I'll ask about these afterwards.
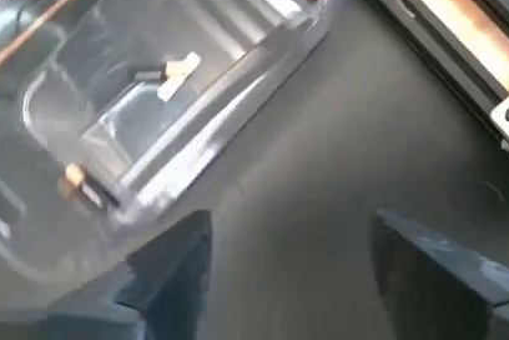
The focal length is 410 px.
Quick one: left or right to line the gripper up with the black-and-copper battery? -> Left.
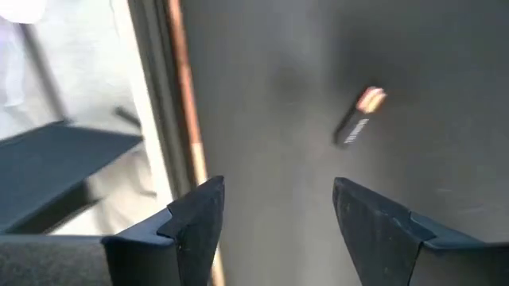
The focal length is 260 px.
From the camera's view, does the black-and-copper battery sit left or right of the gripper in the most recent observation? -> Right.
